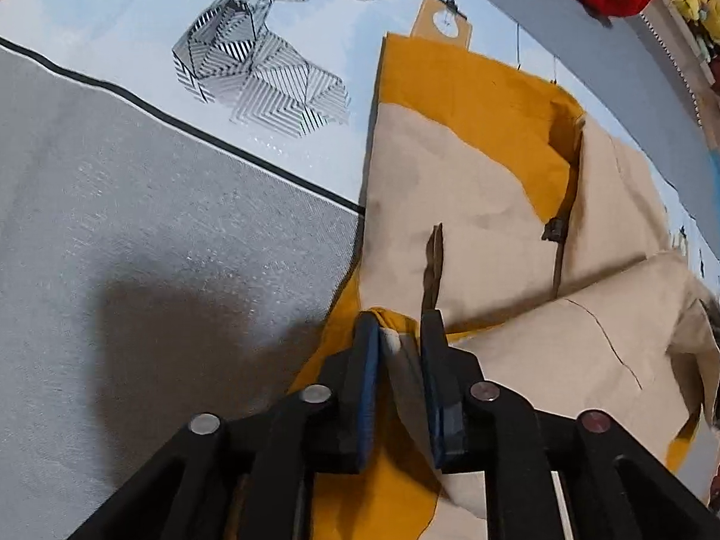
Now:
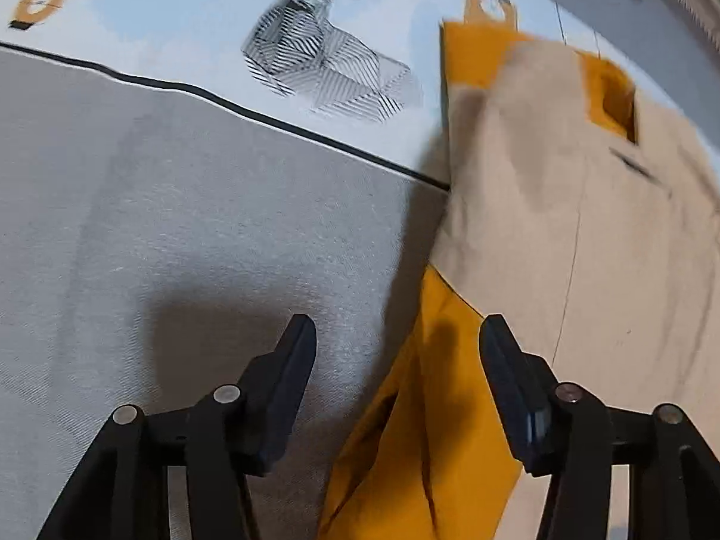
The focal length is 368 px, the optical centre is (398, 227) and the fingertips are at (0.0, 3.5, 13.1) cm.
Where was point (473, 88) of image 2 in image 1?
[406, 107]
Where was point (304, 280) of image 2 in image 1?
[204, 297]
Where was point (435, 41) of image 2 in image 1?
[375, 54]
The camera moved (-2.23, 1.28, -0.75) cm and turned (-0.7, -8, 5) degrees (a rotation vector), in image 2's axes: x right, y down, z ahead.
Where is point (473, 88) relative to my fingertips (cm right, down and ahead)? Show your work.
Match in image 1: (406, 107)
Lens distortion: too large to triangulate
Depth ~ 23.1 cm
Right of the camera ~ 5.0 cm
Down from the camera ~ -9.4 cm
Offset = (right, down, depth) - fingertips = (5.0, -9.4, 23.1) - (0.0, 3.5, 13.1) = (5.0, -12.9, 10.0) cm
Would closing now pinch that exact spot? no
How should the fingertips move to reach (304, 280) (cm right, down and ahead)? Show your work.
Match in image 1: (204, 297)
Lens distortion: too large to triangulate
Depth ~ 18.0 cm
Right of the camera ~ -4.8 cm
Down from the camera ~ 2.7 cm
Offset = (right, down, depth) - fingertips = (-4.8, 2.7, 18.0) - (0.0, 3.5, 13.1) = (-4.8, -0.8, 4.9) cm
Would closing now pinch that exact spot? no
